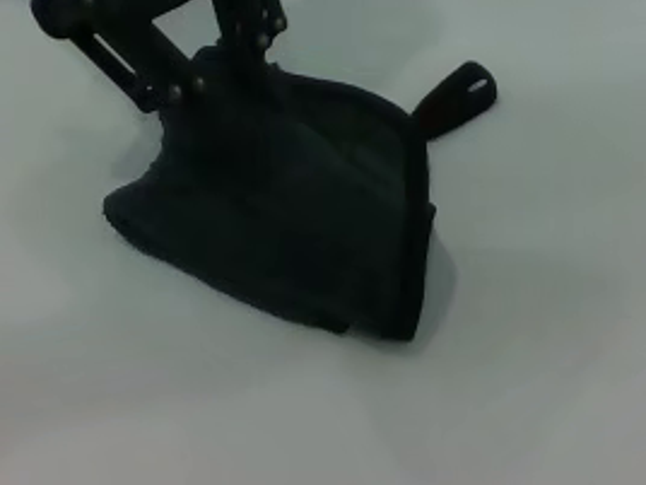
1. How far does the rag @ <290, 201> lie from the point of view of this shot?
45.1 centimetres
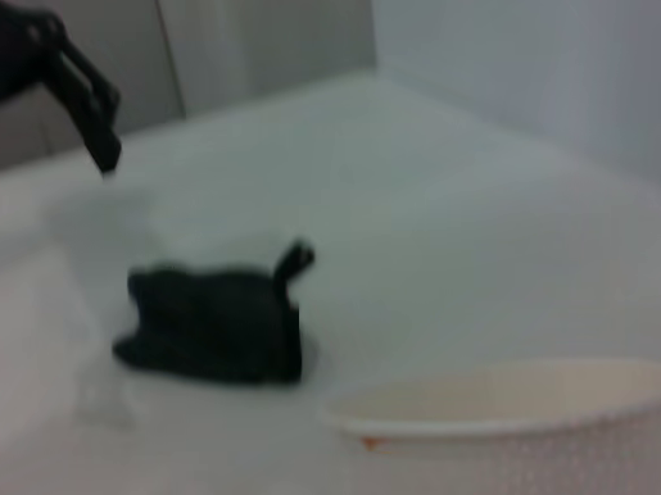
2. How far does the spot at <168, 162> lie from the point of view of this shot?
64.4 centimetres
